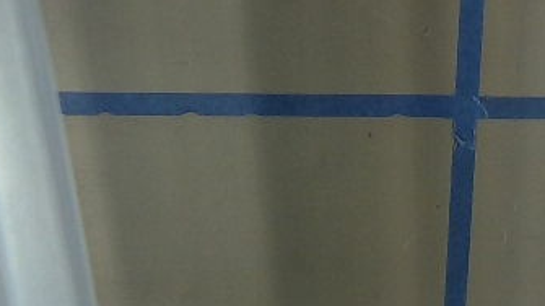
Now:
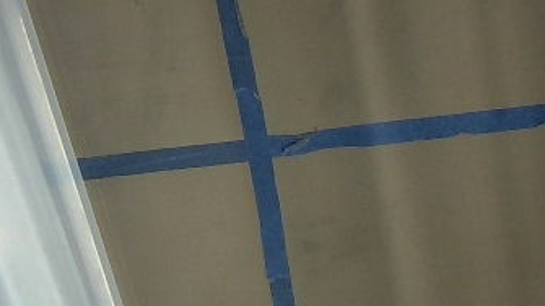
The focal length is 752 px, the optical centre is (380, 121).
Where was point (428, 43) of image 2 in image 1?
[68, 17]
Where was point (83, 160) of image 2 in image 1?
out of view
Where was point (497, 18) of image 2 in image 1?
[138, 1]
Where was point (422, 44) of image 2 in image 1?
[62, 18]
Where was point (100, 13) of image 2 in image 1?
out of view
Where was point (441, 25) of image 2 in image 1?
[82, 0]
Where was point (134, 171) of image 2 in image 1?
out of view
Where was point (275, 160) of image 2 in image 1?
out of view
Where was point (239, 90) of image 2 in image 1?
out of view
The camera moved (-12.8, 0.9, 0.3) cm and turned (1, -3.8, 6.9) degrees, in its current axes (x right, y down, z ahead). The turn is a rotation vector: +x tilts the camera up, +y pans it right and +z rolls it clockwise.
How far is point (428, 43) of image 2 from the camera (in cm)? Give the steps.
In image 1: (68, 17)
Lens distortion: small
Without the rotation = (68, 17) rotated by (-1, 3.8, -6.9) degrees = (116, 67)
Parallax in x = 116 - 428 = -312 px
Pixels from centre = 116 - 380 = -264 px
Depth = (focal length × move right - pixels from centre × move ahead) / parallax = (752 × (-12.8) - (-264) × 0.3) / (-312) = (-9625.6 - (-79.2)) / (-312) = -9546.4 / (-312) = 30.6 cm
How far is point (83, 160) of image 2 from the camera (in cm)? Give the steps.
In image 1: out of view, so can't triangulate
Depth ≈ 32.0 cm
